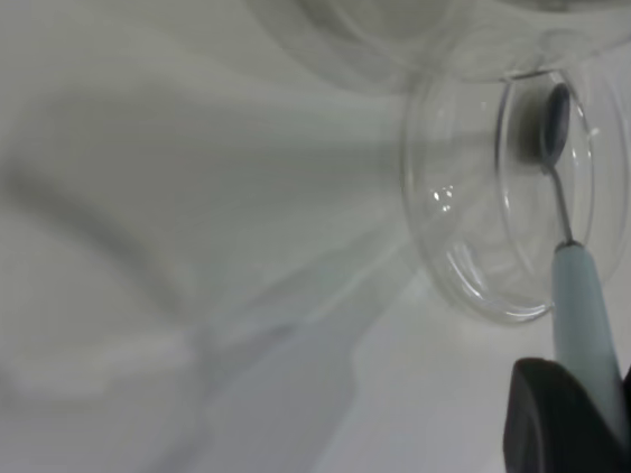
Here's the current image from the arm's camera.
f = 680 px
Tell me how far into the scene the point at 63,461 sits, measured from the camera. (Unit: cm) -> approx. 12.5 centimeters
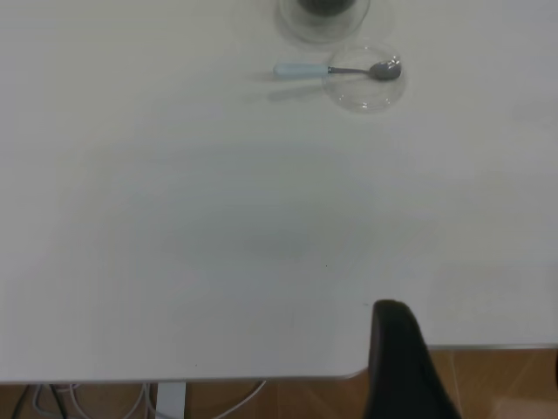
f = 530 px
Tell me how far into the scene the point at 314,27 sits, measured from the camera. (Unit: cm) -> approx. 59.5 centimeters
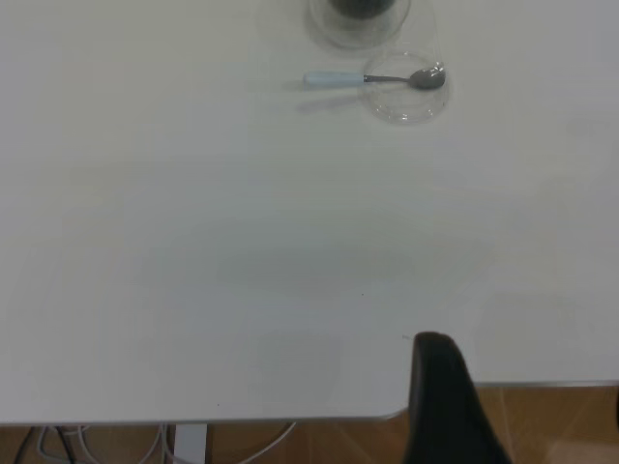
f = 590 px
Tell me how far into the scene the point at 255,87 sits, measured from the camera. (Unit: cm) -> approx. 57.4 centimeters
